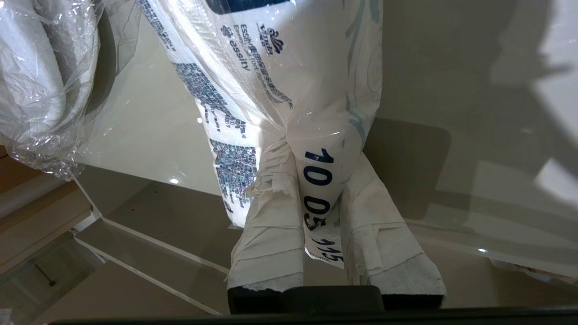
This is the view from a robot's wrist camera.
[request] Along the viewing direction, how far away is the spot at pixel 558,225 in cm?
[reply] 30.6
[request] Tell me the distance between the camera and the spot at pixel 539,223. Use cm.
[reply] 31.4
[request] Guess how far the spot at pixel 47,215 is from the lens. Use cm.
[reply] 176.7
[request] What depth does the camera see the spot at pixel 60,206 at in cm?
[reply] 182.0
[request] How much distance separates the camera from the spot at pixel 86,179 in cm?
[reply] 60.9
